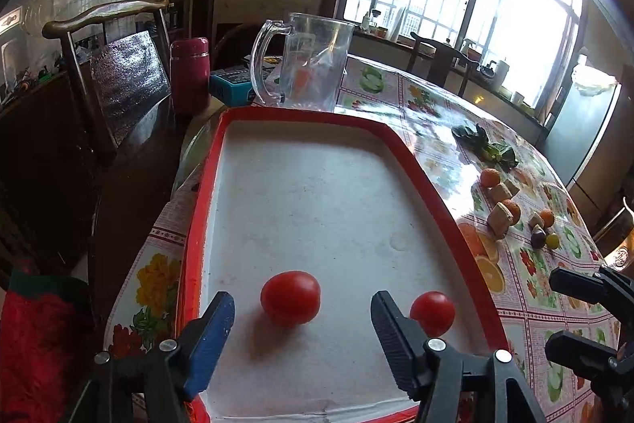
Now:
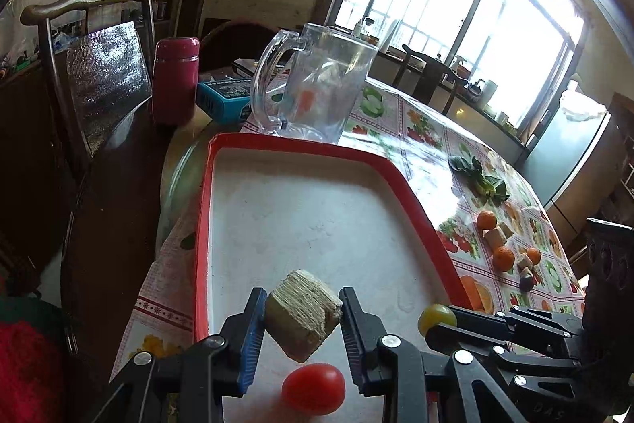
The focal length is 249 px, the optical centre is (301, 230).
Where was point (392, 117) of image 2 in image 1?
[392, 93]
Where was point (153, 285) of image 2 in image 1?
[166, 218]
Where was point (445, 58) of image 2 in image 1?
[454, 43]
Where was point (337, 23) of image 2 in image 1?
[346, 17]
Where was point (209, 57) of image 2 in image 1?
[223, 57]
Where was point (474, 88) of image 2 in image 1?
[486, 70]
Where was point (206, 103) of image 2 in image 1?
[217, 91]
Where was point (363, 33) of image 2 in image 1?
[372, 25]
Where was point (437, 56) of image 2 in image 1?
[446, 41]
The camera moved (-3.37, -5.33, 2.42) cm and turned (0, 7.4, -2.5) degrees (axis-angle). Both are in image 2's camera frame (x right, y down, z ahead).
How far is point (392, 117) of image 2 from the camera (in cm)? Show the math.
Match in image 1: (392, 93)
Lens distortion: too large to triangulate
Estimated depth ≈ 41.0 cm
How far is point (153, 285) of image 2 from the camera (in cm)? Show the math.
Match in image 1: (166, 218)
Lens distortion: too large to triangulate
Estimated depth ≈ 14.5 cm
